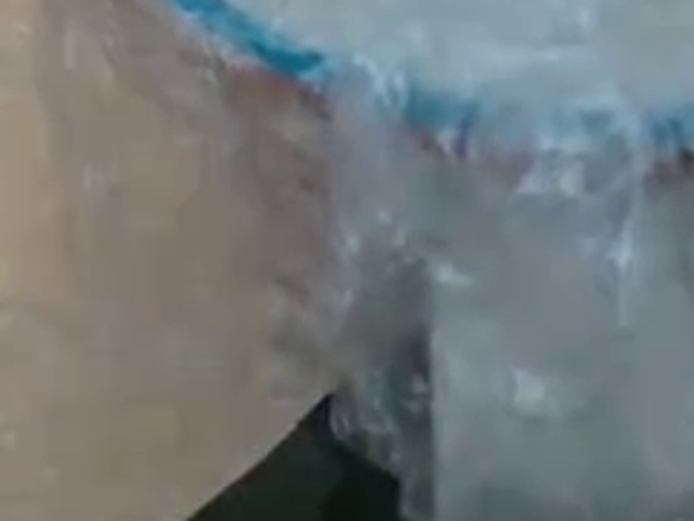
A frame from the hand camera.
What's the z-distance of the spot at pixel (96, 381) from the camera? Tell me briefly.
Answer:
Close to 0.150m.
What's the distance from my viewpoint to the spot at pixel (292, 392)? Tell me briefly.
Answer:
About 0.147m.
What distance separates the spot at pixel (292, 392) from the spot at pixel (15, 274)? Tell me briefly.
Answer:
Roughly 0.050m.
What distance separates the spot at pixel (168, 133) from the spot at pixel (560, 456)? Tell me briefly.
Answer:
~0.113m
